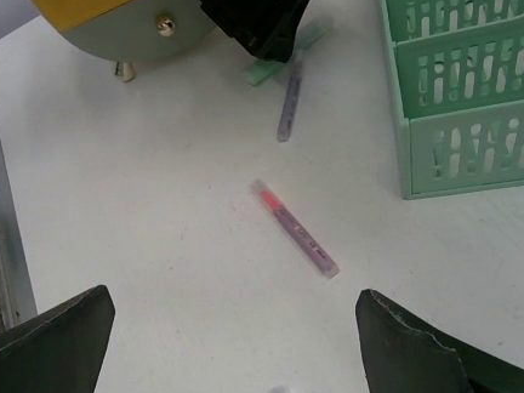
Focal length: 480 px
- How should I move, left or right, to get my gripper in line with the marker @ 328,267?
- right
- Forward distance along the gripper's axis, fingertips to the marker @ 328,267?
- 142mm
